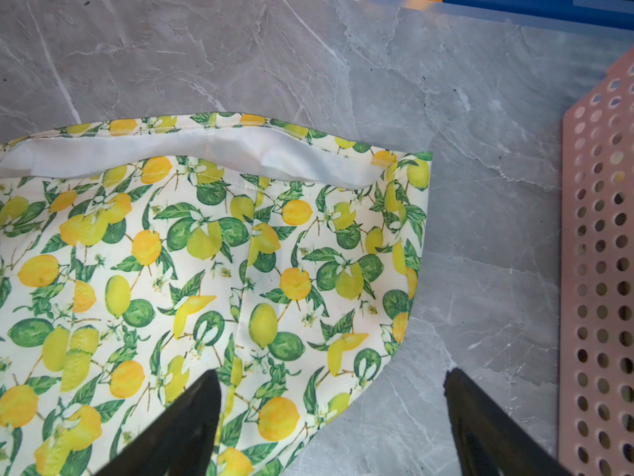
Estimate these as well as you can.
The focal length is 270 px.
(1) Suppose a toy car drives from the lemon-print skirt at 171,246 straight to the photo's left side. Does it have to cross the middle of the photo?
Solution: no
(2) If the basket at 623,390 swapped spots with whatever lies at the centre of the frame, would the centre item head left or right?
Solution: right
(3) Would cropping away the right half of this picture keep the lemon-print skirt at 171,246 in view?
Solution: yes
